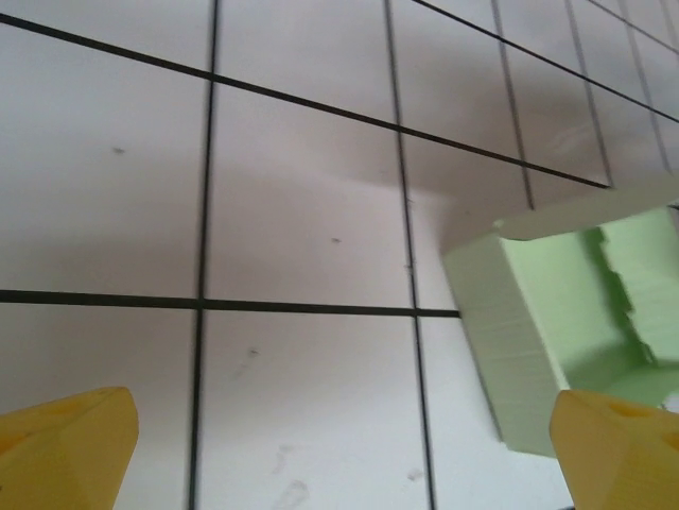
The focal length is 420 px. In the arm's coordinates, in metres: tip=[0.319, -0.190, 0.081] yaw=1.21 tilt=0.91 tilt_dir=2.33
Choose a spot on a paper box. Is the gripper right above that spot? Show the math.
Paper box: pixel (567, 292)
Where the gripper would land: (246, 406)
Offset right in the image ≈ 0.197 m
Offset up in the image ≈ 0.066 m
Image right, in the arm's axes = (cos(yaw), sin(yaw)) = (cos(1.21), sin(1.21)) = (0.353, 0.936)
Image up, in the arm's axes = (-sin(yaw), cos(yaw)) = (-0.936, 0.353)
Move = offset right × image right + offset up × image up = 0.197 × (0.353, 0.936) + 0.066 × (-0.936, 0.353) = (0.008, 0.208) m
Goal = tip + move = (0.319, -0.190) + (0.008, 0.208) = (0.327, 0.018) m
Distance to move = √(0.008² + 0.208²) = 0.208 m
Lined up (within 0.02 m)? 0.208 ≥ 0.02, so no
